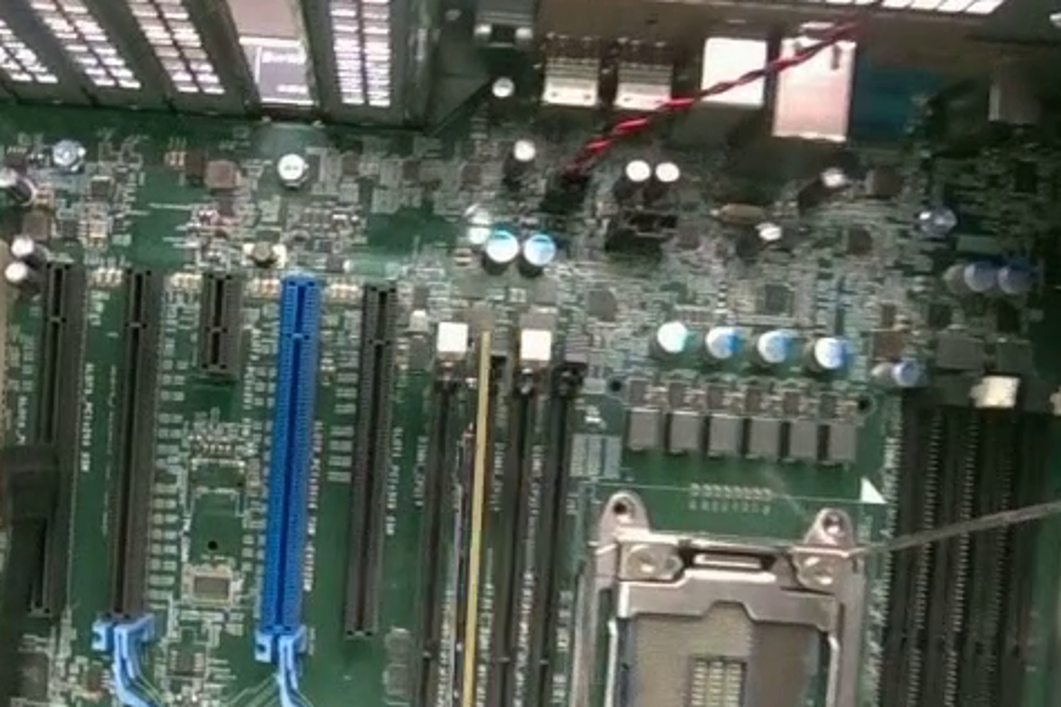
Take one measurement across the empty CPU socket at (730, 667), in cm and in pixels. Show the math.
True size ≈ 7.8 cm
Edges: (573, 655), (859, 677)
Size in the image = sqrt((859 - 573)^2 + (677 - 655)^2) = 287 px
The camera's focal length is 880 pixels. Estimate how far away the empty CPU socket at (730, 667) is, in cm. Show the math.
Depth = focal length * true size / size in the image = 880 * 7.8 / 287 = 23.9 cm
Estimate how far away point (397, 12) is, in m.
0.171
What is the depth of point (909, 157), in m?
0.235
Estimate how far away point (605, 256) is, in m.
0.234
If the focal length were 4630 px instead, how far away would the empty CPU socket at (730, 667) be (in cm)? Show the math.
Depth = focal length * true size / size in the image = 4630 * 7.8 / 287 = 125.8 cm
